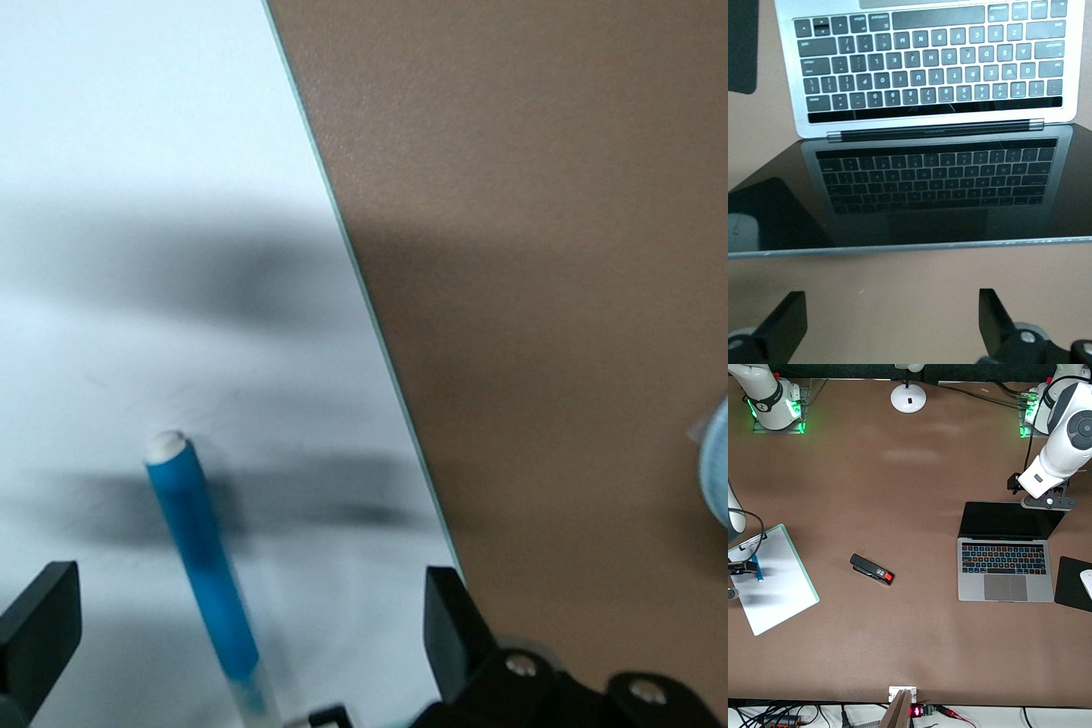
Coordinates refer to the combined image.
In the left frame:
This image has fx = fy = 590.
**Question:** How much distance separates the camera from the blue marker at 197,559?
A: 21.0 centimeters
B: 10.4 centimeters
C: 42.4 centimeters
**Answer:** A

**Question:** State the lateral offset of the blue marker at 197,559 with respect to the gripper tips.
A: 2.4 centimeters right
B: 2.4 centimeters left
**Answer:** B

